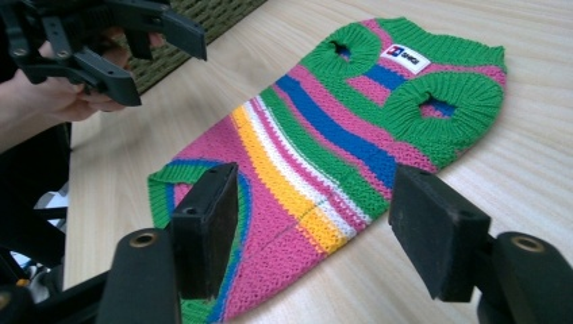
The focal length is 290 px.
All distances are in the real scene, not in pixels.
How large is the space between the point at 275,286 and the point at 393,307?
61mm

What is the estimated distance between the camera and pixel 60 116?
29.1cm

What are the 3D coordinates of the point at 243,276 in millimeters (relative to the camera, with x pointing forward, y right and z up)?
(171, -25, -67)

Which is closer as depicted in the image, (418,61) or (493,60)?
(493,60)

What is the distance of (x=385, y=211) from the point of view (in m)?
0.167

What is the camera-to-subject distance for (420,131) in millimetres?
174

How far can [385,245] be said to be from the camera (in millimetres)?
157

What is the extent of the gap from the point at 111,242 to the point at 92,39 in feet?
0.558

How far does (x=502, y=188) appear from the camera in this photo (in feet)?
0.486

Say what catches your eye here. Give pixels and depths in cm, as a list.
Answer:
- sweater (338, 142): 19.9 cm

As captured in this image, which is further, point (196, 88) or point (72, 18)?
point (196, 88)

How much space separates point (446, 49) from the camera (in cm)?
20.3

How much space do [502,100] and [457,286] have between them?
13.8cm

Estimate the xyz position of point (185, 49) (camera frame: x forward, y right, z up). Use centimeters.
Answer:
(22.6, -7.7, 8.7)

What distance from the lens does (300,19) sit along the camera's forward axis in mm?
334

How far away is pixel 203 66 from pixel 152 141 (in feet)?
0.383

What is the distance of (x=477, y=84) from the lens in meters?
0.172

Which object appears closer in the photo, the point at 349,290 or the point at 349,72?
the point at 349,290
